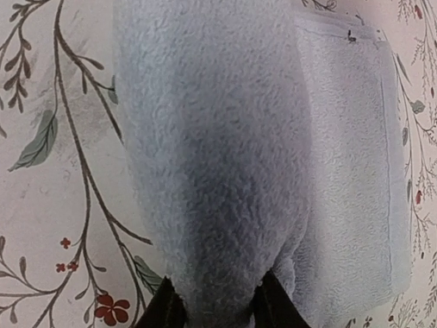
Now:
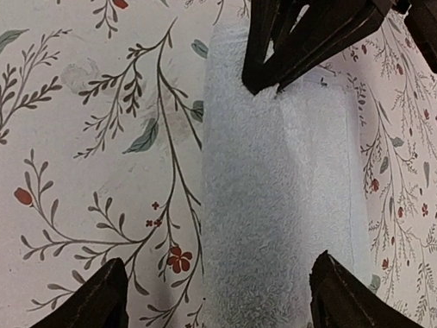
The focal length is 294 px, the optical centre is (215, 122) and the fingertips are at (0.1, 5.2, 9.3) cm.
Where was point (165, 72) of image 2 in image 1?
[66, 34]
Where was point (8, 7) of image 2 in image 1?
out of view
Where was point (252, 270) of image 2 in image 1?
out of view
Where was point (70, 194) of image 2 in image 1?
out of view
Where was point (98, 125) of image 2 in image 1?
out of view
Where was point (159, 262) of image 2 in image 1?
[85, 315]
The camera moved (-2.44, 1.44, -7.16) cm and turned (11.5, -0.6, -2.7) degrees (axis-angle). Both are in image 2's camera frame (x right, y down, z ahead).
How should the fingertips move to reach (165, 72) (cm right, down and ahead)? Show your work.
Match in image 1: (66, 34)
Lens distortion: too large to triangulate
Depth by eye: about 17.8 cm
Right of the camera = (x - centre x) * depth / focal length = (165 - 215) * 17.8 / 294 = -3.0 cm
Down from the camera = (y - centre y) * depth / focal length = (72 - 122) * 17.8 / 294 = -3.0 cm
From the fingertips = (right, down, depth) - fingertips = (-3.0, -3.0, 17.8) - (0.1, 5.2, 9.3) = (-3.1, -8.2, 8.5) cm
If I closed now, would that point be between the fingertips? no
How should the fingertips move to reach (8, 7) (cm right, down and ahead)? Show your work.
Match in image 1: out of view, so can't triangulate
Depth by eye: about 14.3 cm
Right of the camera: about -13.0 cm
Down from the camera: about -7.2 cm
From the fingertips = (right, down, depth) - fingertips = (-13.0, -7.2, 14.3) - (0.1, 5.2, 9.3) = (-13.1, -12.4, 5.0) cm
If I closed now, would that point be between the fingertips? no
